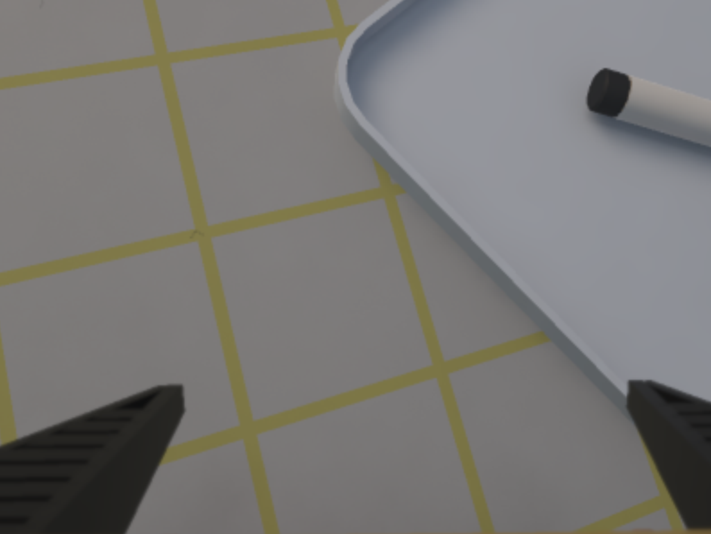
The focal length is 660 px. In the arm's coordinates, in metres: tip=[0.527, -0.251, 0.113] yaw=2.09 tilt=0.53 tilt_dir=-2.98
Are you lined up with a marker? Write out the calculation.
Marker: pixel (695, 119)
Spot straight below the gripper: (338, 397)
Gap right in the image ≈ 0.122 m
Gap up in the image ≈ 0.093 m
Image right, in the arm's axes = (cos(yaw), sin(yaw)) = (cos(2.09), sin(2.09)) = (-0.496, 0.868)
Image up, in the arm's axes = (-sin(yaw), cos(yaw)) = (-0.868, -0.496)
Move = gap right × image right + gap up × image up = 0.122 × (-0.496, 0.868) + 0.093 × (-0.868, -0.496) = (-0.141, 0.060) m
New position = tip + move = (0.527, -0.251) + (-0.141, 0.060) = (0.386, -0.191) m
Length of the move = √((-0.141)² + 0.060²) = 0.153 m
Lined up (within 0.02 m)? 0.153 ≥ 0.02, so no
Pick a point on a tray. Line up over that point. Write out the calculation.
Tray: pixel (615, 194)
Spot straight below the gripper: (338, 397)
Gap right in the image ≈ 0.097 m
Gap up in the image ≈ 0.068 m
Image right, in the arm's axes = (cos(yaw), sin(yaw)) = (cos(2.09), sin(2.09)) = (-0.496, 0.868)
Image up, in the arm's axes = (-sin(yaw), cos(yaw)) = (-0.868, -0.496)
Move = gap right × image right + gap up × image up = 0.097 × (-0.496, 0.868) + 0.068 × (-0.868, -0.496) = (-0.107, 0.050) m
New position = tip + move = (0.527, -0.251) + (-0.107, 0.050) = (0.420, -0.201) m
Length of the move = √((-0.107)² + 0.050²) = 0.118 m
Already lined up (within 0.02 m)? 0.118 ≥ 0.02, so no
